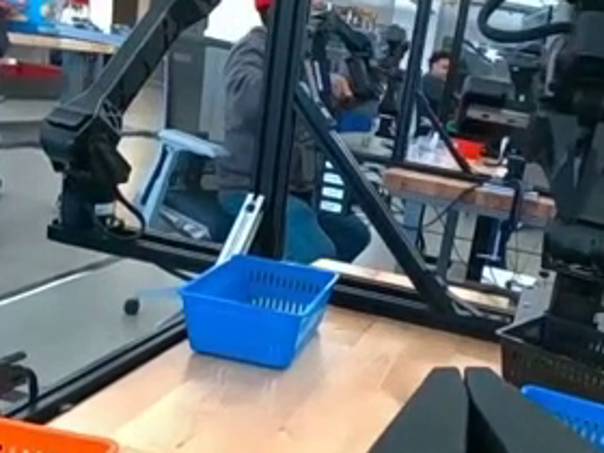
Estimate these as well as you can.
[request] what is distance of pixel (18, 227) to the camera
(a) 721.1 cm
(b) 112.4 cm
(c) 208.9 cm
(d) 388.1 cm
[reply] (d) 388.1 cm
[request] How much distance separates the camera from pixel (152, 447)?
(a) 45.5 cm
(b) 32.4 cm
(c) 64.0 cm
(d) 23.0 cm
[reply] (a) 45.5 cm
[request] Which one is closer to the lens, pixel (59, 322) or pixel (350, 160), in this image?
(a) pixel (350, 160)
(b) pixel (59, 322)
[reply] (a) pixel (350, 160)
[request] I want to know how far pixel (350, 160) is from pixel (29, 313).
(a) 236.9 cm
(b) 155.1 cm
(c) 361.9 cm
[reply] (a) 236.9 cm
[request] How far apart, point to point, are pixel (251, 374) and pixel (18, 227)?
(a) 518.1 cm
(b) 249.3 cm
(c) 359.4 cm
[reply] (c) 359.4 cm
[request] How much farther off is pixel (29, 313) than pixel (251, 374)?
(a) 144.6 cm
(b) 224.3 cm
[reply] (b) 224.3 cm
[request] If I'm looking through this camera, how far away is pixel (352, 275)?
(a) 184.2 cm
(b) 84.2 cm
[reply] (b) 84.2 cm
